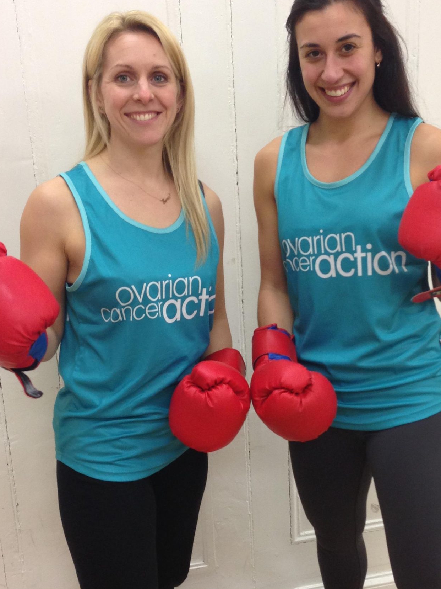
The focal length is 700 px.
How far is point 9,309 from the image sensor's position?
1135 mm

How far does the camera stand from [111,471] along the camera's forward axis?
1.24 meters

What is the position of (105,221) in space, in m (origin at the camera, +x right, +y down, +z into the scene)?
(-0.20, -0.13, 1.26)

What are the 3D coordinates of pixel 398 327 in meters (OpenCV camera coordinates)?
(0.34, 0.06, 1.32)

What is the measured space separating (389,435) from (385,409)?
2.0 inches

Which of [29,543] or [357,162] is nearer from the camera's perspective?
[357,162]

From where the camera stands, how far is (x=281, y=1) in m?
1.64

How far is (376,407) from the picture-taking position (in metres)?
1.31

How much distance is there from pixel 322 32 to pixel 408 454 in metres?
0.78

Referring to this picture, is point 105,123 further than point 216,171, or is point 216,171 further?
point 216,171

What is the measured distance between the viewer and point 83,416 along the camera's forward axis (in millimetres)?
1274

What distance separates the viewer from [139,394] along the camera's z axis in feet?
4.19

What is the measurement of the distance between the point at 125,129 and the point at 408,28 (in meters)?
0.81

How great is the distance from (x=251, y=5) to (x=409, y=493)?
3.65 feet

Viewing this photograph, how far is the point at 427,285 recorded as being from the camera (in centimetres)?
137

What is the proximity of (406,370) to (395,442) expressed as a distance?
0.14m

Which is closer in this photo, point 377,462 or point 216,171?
point 377,462

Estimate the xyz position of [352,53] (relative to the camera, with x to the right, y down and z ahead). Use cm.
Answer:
(24, -43, 129)

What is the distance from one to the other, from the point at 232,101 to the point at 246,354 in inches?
23.8

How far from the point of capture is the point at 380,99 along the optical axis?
137 centimetres

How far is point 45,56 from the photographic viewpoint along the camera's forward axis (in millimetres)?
1564
